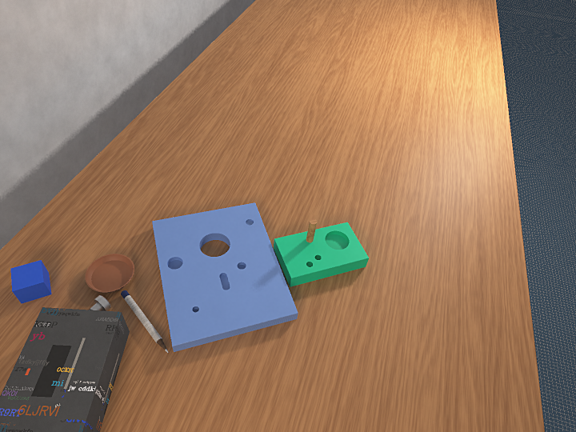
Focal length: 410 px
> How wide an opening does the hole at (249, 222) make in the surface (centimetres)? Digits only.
1.3
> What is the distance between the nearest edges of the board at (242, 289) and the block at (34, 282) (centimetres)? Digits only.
14.6
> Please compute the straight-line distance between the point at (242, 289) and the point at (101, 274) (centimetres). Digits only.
20.6
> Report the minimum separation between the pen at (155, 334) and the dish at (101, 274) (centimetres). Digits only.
0.5
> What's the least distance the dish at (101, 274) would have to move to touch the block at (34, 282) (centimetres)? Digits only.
4.6
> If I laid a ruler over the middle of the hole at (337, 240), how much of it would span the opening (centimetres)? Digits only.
3.8
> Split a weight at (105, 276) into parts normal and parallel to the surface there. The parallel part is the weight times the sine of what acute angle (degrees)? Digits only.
0
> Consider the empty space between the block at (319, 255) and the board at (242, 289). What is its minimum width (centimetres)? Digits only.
0.6
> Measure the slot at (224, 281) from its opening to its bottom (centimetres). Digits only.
0.7
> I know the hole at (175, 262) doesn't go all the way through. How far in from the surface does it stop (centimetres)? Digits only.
0.8
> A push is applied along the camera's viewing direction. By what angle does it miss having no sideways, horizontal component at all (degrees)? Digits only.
43
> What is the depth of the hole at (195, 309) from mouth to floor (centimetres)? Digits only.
0.7
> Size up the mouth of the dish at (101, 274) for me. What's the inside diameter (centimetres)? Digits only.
6.3
